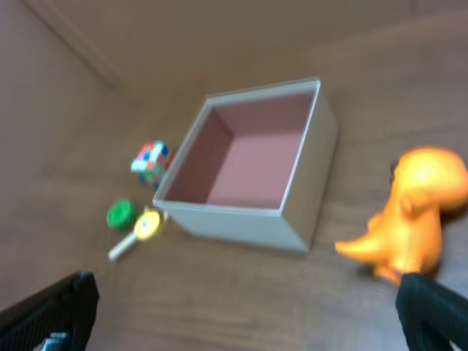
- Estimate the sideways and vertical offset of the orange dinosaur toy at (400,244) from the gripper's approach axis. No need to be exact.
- Right: 14 cm, down: 10 cm.
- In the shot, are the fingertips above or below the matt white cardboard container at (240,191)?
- Below.
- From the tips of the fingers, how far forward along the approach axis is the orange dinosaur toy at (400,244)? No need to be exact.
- 16 cm.
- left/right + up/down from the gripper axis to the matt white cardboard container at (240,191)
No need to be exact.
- Left: 1 cm, down: 15 cm.
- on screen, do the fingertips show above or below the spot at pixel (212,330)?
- Above.
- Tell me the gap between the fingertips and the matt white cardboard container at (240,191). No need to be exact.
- 39 cm.
